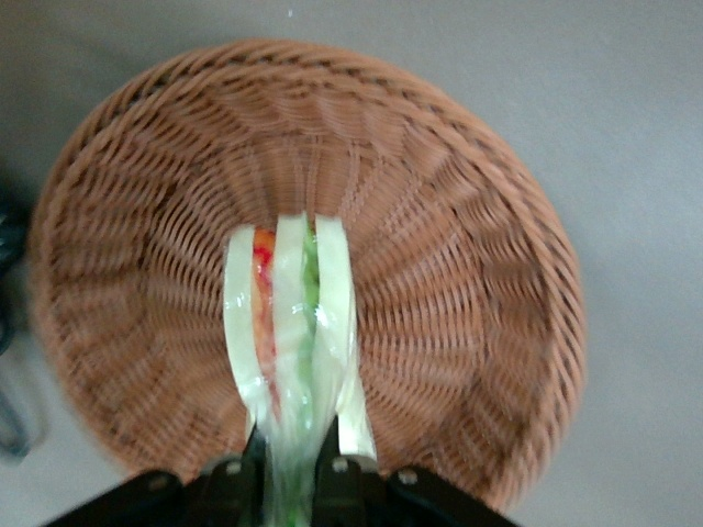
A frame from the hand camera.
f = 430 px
[request] depth check: the spot at pixel x=156, y=492 vs the spot at pixel x=36, y=282, which is farther
[reply] the spot at pixel x=36, y=282
[request] Is the basket near x=461, y=298 farther from the camera than the sandwich near x=287, y=328, or is it the other way around?
[reply] the basket
[request] Pick the nearer of the spot at pixel x=122, y=99 and the spot at pixel x=425, y=221.
[reply] the spot at pixel x=122, y=99
